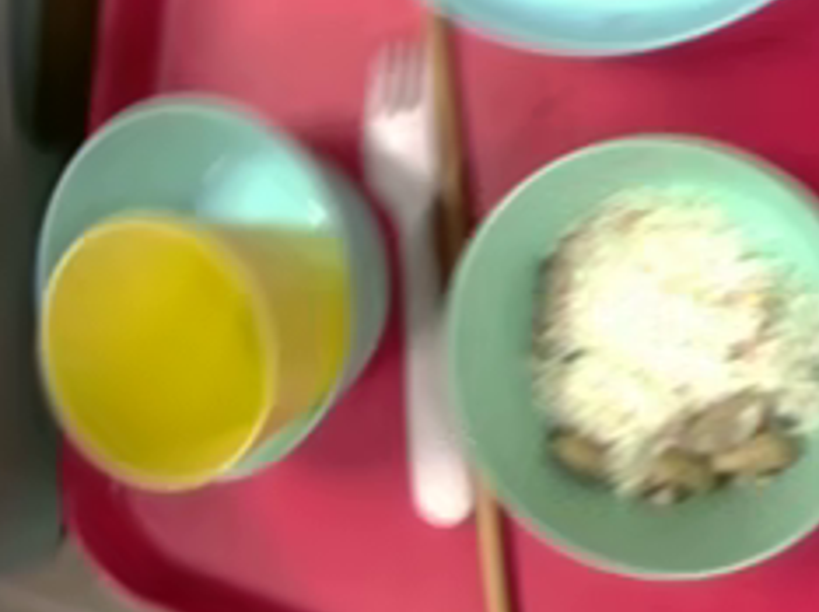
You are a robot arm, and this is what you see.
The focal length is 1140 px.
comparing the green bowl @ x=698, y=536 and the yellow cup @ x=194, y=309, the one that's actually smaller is the yellow cup.
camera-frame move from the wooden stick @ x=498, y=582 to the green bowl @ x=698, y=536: 5.9 centimeters to the right, 2.6 centimeters up and 4.4 centimeters back
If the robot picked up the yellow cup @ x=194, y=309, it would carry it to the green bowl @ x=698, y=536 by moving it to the right in the frame.
